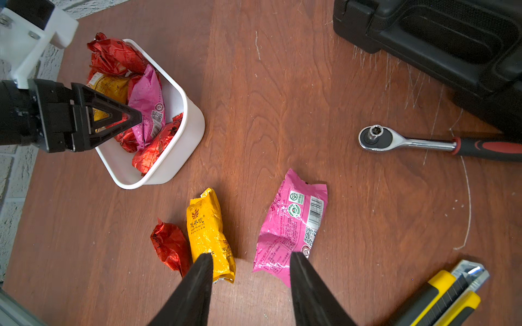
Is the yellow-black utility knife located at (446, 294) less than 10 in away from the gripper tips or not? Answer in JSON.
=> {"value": true}
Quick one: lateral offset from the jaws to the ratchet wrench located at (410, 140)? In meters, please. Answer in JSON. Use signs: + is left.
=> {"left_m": -0.163}
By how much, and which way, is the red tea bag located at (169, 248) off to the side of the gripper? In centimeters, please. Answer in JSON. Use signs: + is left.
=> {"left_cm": 11.2}
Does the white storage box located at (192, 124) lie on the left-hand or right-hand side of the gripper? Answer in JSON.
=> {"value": "left"}
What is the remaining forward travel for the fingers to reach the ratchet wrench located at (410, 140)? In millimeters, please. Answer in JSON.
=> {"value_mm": 119}
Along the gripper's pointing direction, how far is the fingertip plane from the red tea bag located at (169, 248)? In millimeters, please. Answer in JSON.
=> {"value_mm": 105}
